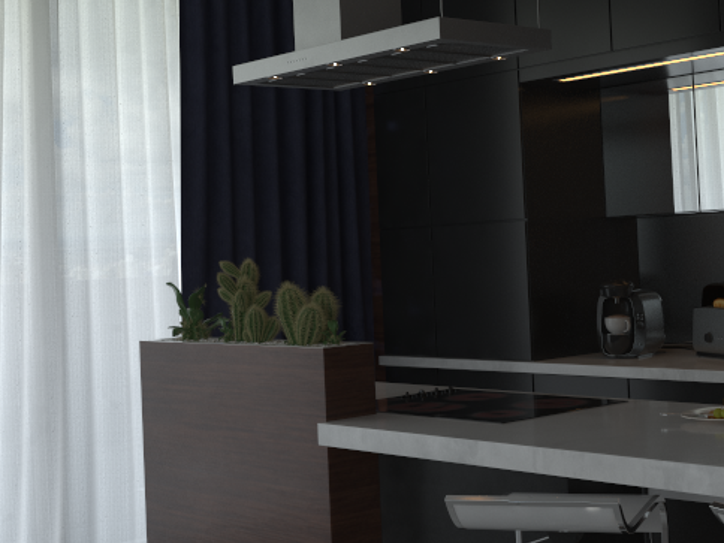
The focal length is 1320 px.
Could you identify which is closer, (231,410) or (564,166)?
(231,410)

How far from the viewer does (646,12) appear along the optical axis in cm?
465

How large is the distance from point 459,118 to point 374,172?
0.62 m

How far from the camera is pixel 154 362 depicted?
4.44 metres

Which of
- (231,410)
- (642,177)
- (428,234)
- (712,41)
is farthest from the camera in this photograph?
(428,234)

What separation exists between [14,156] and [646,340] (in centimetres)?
249

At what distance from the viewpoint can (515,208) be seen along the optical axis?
17.2ft

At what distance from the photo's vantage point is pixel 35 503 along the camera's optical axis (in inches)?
200

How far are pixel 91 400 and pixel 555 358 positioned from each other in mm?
1808

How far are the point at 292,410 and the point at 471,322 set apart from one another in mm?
1769

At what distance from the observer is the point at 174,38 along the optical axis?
542 cm

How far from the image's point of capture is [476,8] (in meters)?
5.36

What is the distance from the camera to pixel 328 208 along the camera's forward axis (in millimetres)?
5851

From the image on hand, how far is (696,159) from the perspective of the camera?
5.09 meters

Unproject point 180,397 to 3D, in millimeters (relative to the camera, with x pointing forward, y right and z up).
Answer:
(4323, -573, -397)

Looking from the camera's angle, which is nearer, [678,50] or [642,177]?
[678,50]

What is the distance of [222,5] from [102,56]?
56cm

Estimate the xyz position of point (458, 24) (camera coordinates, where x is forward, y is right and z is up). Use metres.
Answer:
(3.65, 0.27, 0.69)

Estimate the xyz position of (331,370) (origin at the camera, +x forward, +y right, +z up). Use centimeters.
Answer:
(372, -8, -27)

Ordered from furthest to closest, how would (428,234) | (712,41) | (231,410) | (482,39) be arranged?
1. (428,234)
2. (712,41)
3. (231,410)
4. (482,39)

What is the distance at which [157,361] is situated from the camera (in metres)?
4.43

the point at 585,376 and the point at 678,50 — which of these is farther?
the point at 585,376

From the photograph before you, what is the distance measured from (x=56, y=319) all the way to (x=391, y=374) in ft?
5.03
